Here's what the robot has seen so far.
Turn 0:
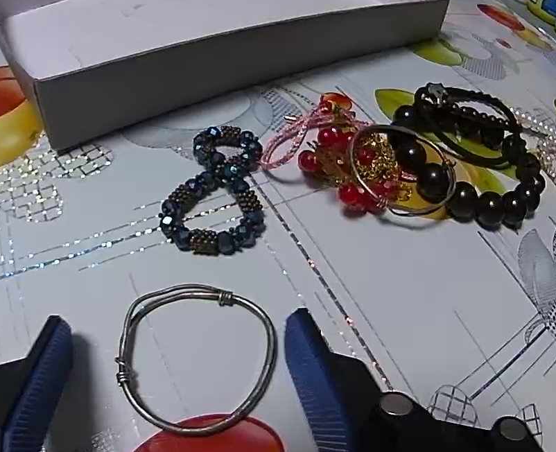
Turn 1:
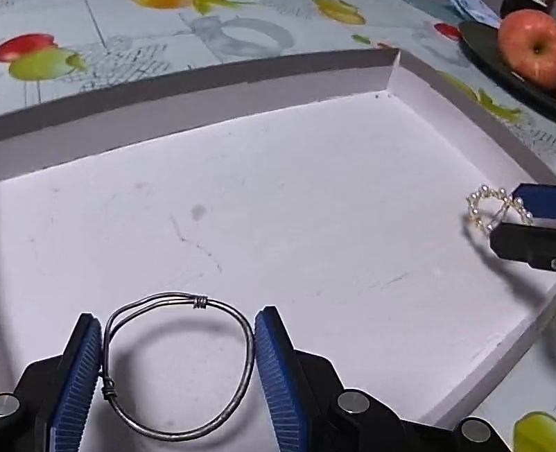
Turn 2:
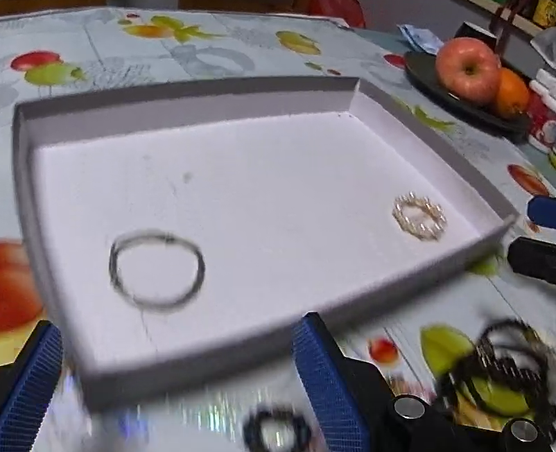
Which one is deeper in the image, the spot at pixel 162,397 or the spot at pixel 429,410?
the spot at pixel 162,397
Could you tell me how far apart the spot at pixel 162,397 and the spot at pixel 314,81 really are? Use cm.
28.0cm
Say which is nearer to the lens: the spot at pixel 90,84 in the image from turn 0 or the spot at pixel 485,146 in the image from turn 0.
the spot at pixel 90,84 in the image from turn 0
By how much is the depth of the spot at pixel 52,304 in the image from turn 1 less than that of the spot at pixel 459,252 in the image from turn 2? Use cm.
8.4cm
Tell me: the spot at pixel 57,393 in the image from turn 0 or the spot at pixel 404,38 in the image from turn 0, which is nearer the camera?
the spot at pixel 57,393 in the image from turn 0
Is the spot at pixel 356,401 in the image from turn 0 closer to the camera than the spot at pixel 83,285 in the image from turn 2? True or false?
true
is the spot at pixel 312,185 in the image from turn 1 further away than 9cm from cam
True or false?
true
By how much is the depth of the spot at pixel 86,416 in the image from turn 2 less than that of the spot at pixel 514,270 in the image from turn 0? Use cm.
2.3cm
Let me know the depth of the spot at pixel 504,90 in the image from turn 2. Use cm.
49.1cm
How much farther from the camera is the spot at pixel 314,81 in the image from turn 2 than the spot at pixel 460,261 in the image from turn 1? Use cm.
14.0cm
